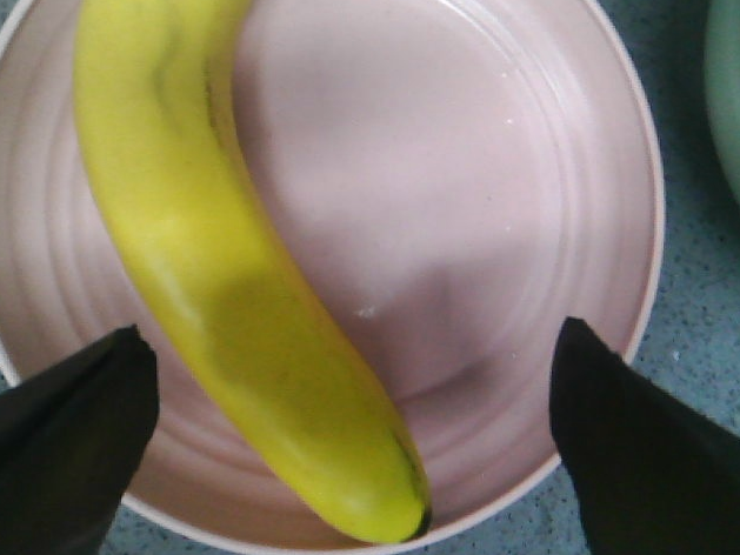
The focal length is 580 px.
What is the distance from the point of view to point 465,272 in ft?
0.624

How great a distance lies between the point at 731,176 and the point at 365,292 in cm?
11.5

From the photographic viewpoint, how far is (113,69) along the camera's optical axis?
134 mm

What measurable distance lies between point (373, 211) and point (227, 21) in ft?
0.228

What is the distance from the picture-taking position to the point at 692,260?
0.207m

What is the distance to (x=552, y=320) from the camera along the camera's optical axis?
0.625 ft

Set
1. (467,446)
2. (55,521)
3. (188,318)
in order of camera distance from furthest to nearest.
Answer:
(467,446) > (188,318) > (55,521)

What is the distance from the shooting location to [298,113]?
7.12 inches

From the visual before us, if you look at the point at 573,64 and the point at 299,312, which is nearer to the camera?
the point at 299,312

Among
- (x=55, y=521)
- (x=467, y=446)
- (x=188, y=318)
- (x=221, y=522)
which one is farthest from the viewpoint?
(x=467, y=446)

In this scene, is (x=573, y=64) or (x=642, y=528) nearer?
(x=642, y=528)

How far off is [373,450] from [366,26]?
12.9 cm

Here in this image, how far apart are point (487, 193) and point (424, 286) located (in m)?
0.038

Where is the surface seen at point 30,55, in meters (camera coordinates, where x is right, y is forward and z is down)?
(-0.089, 0.149, -0.058)

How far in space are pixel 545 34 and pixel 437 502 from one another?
0.494ft

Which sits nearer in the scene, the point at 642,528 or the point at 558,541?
the point at 642,528

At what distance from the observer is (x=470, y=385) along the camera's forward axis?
189mm

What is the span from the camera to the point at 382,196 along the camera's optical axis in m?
0.186

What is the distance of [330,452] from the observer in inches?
5.49

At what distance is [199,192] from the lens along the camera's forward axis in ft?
0.447

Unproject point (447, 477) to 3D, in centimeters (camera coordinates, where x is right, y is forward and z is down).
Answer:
(2.3, 17.8, 6.0)

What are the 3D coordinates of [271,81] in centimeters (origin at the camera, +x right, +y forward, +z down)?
(-3.1, 17.9, -6.2)

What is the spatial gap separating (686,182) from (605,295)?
5.8 centimetres
